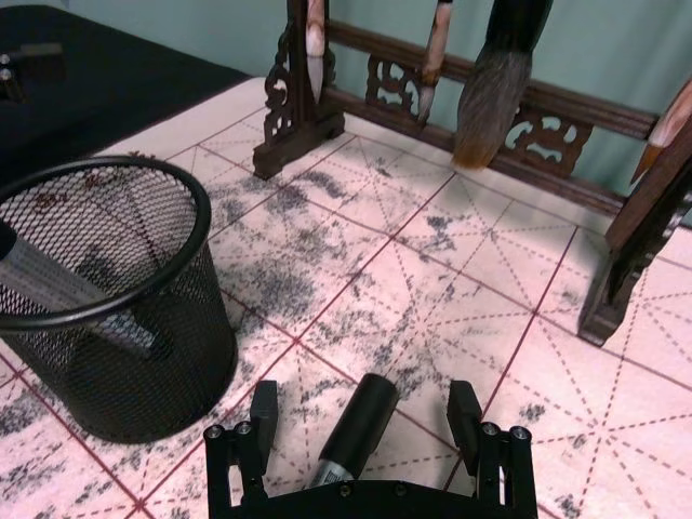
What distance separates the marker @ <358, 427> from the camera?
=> 0.185 m.
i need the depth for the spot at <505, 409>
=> 0.208 m.
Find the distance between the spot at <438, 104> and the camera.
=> 0.354 m.
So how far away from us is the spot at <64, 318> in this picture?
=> 0.122 m.
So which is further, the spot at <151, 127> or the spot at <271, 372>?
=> The spot at <151, 127>.
